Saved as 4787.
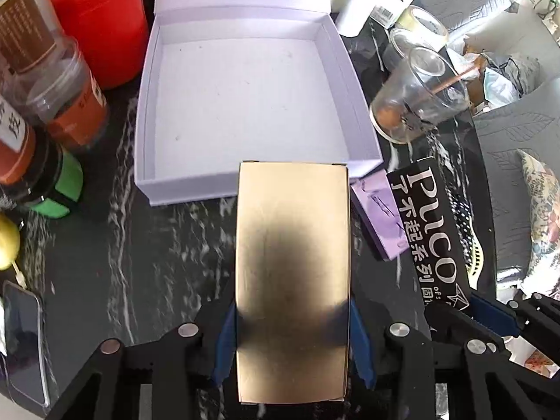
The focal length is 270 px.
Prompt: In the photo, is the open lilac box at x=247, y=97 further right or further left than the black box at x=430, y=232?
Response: Left

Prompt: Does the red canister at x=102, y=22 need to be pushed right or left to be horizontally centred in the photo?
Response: Right

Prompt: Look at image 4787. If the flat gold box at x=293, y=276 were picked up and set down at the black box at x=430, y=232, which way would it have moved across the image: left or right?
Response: Right

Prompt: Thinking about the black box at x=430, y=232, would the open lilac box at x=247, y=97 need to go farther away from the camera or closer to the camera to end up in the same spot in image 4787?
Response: Closer

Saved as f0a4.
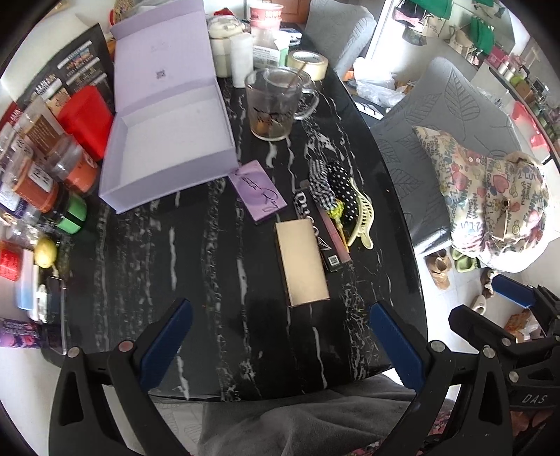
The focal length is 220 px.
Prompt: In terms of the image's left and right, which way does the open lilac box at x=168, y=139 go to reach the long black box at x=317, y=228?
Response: Right

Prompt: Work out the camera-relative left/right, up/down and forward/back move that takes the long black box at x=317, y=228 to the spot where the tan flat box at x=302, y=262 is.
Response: Left: 0.8 inches, down: 1.5 inches, back: 1.1 inches

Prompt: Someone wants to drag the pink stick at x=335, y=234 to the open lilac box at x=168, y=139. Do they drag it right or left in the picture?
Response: Left

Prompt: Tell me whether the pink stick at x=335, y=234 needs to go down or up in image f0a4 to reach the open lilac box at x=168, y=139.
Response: Up

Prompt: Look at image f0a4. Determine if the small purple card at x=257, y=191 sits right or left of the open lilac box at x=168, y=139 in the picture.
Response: Right

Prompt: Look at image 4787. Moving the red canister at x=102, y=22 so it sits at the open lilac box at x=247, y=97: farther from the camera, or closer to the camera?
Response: Farther

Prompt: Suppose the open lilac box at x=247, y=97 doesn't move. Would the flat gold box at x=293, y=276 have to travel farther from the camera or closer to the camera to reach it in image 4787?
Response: Farther

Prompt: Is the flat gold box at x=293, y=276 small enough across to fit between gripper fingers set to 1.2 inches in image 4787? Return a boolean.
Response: False

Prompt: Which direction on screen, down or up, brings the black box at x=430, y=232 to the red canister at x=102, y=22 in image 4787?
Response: Up

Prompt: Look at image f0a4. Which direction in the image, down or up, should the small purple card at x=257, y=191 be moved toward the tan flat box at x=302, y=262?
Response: Down

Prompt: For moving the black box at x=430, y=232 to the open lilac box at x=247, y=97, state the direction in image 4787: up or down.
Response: Up

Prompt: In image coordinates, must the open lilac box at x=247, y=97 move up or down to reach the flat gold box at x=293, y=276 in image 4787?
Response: Down

